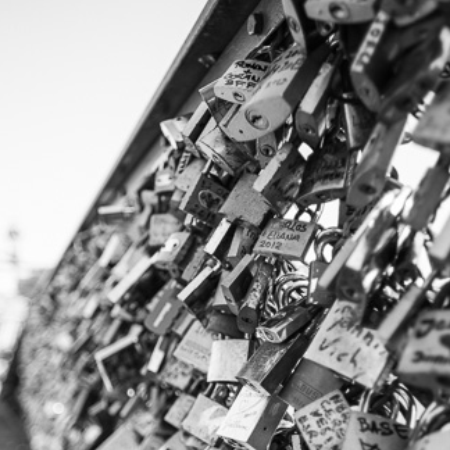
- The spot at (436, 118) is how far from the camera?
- 0.237 m
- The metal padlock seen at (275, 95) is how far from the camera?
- 0.305 m
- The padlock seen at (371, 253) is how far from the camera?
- 0.270 m
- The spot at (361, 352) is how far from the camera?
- 0.292 m
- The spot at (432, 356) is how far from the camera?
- 0.238 m
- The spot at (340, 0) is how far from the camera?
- 0.270 m
